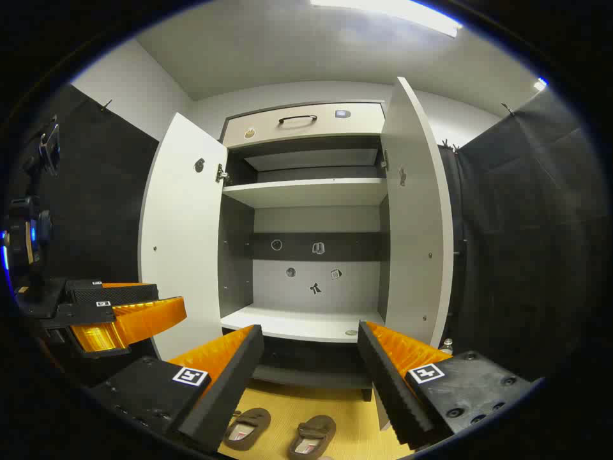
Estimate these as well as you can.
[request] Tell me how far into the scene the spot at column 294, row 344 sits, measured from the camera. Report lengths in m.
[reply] 0.709 metres
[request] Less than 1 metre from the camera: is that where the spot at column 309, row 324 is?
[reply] yep
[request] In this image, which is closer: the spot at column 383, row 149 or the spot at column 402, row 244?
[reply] the spot at column 402, row 244
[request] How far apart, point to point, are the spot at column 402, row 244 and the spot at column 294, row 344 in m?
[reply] 0.655 metres
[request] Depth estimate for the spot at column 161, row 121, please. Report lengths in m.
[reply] 1.144 metres
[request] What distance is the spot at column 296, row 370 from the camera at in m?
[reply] 0.508 metres
